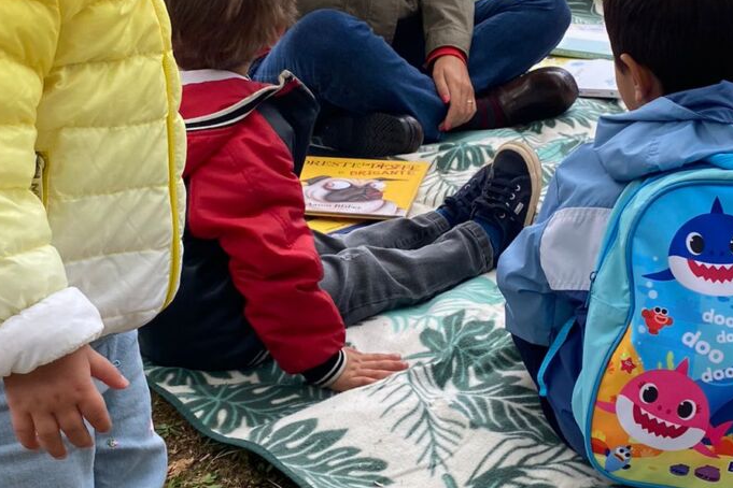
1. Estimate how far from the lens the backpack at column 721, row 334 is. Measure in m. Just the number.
1.60
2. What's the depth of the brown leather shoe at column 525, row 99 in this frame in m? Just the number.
2.56
